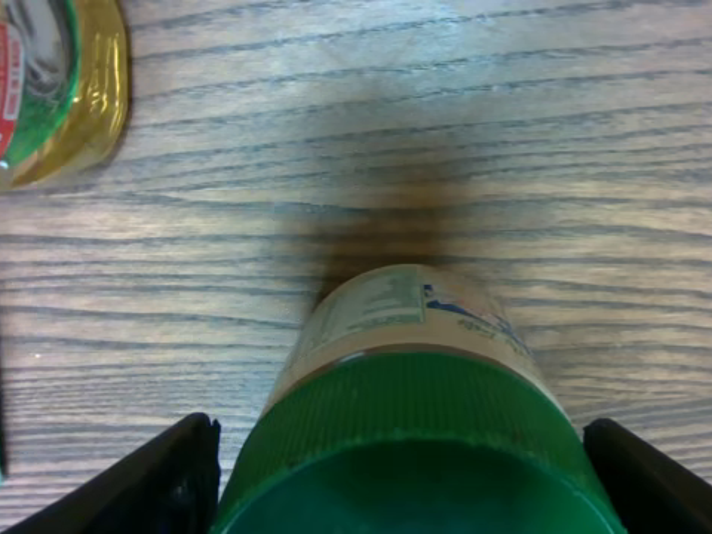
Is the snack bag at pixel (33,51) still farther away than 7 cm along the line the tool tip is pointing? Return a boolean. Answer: False
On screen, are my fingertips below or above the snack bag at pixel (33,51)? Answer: Below
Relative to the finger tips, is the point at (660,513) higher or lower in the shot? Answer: Lower
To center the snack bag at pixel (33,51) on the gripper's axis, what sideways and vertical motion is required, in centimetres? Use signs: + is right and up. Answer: (-7.4, 7.0)
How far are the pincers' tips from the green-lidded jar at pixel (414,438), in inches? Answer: 1.3
